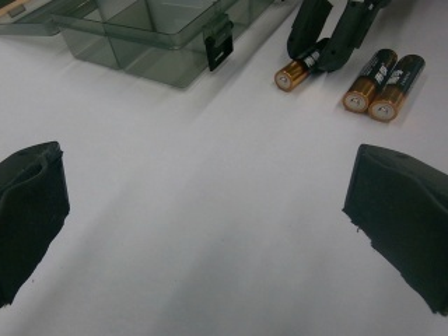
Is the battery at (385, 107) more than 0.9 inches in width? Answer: no
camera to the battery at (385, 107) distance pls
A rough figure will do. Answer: about 6 inches
